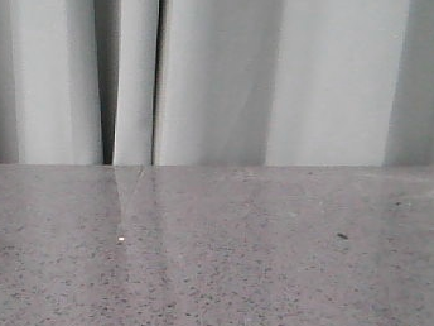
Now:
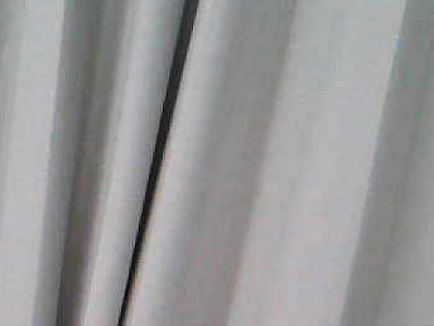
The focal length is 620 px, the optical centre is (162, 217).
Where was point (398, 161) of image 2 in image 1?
out of view
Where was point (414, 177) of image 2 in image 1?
out of view
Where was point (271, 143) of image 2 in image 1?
out of view
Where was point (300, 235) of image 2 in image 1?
out of view
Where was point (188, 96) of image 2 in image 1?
out of view
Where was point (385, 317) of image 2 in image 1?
out of view
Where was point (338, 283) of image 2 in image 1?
out of view
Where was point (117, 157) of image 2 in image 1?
out of view
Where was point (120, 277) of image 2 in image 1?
out of view
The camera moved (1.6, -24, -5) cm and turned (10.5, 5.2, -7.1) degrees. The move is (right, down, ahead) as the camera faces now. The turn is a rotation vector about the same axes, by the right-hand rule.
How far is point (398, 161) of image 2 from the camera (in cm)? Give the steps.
Same point in image 1: out of view, so can't triangulate
Depth ≈ 64.4 cm
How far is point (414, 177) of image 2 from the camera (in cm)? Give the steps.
Same point in image 1: out of view, so can't triangulate
Depth ≈ 66.2 cm
